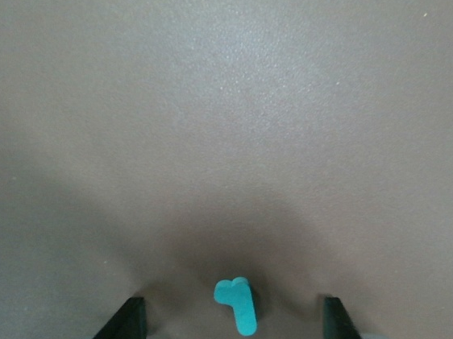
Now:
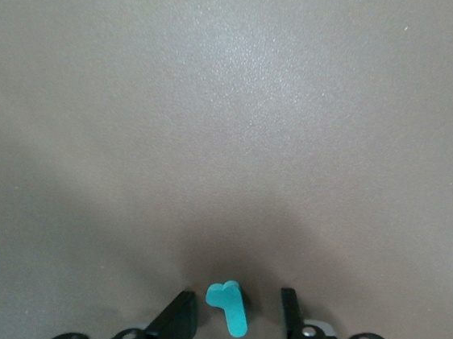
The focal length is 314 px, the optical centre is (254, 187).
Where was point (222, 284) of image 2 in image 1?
[231, 281]
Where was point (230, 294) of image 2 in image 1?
[239, 291]
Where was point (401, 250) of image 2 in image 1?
[416, 246]
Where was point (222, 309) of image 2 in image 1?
[230, 306]
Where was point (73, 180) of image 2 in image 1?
[75, 171]
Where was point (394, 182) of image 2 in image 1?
[410, 175]
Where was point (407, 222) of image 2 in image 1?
[422, 217]
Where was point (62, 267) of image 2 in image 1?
[62, 262]
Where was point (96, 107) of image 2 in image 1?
[99, 94]
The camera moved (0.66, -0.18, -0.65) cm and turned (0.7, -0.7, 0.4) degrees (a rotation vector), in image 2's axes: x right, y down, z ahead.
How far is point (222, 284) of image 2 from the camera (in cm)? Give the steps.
Match in image 1: (231, 281)
Lens distortion: small
Corrected for the turn = (231, 281) rotated by (-0.7, 0.7, -0.4) degrees = (235, 285)
Parallax in x = 235 - 222 = 13 px
Pixels from centre = 235 - 254 = -19 px
Depth = (focal length * move right - pixels from centre * move ahead) / parallax = (314 * 0.66 - (-19) * (-0.65)) / 13 = (207.24 - 12.35) / 13 = 194.89 / 13 = 15.0 cm
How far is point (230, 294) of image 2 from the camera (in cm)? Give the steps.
Match in image 1: (239, 291)
Lens distortion: small
Corrected for the turn = (239, 291) rotated by (-0.7, 0.7, -0.4) degrees = (244, 295)
Parallax in x = 244 - 230 = 14 px
Pixels from centre = 244 - 254 = -10 px
Depth = (focal length * move right - pixels from centre * move ahead) / parallax = (314 * 0.66 - (-10) * (-0.65)) / 14 = (207.24 - 6.5) / 14 = 200.74 / 14 = 14.3 cm
